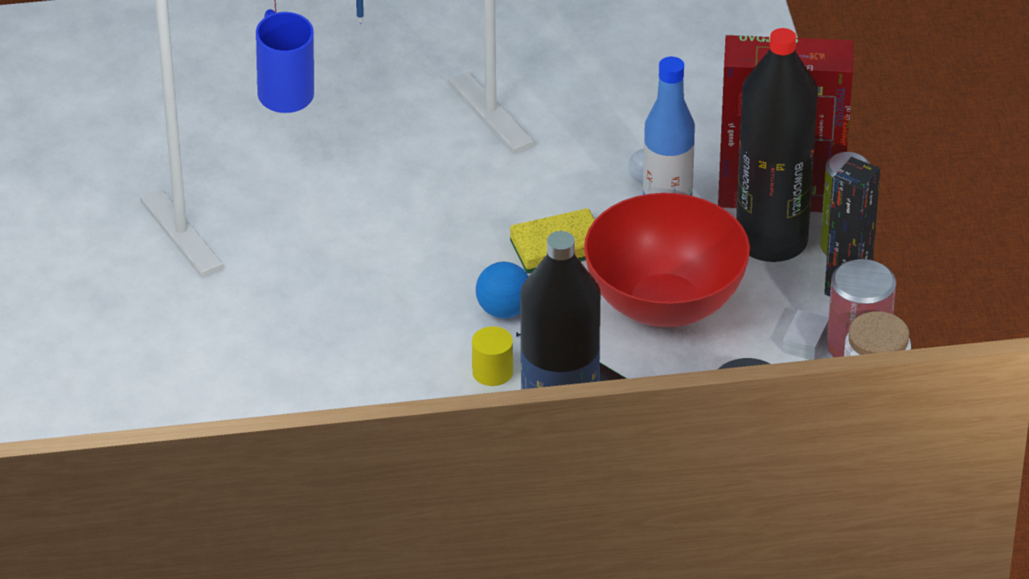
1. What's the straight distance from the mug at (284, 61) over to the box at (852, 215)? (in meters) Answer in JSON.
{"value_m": 0.68}
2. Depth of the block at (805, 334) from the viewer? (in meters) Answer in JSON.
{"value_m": 4.36}
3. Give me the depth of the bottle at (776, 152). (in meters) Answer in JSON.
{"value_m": 4.37}
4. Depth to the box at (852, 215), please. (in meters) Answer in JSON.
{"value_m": 4.34}
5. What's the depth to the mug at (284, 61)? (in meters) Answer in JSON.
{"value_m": 4.35}
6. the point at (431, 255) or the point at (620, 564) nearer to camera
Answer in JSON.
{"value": "point at (620, 564)"}
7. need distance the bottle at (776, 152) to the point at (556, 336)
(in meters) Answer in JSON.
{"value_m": 0.44}
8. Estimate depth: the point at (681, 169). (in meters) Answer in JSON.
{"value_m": 4.47}
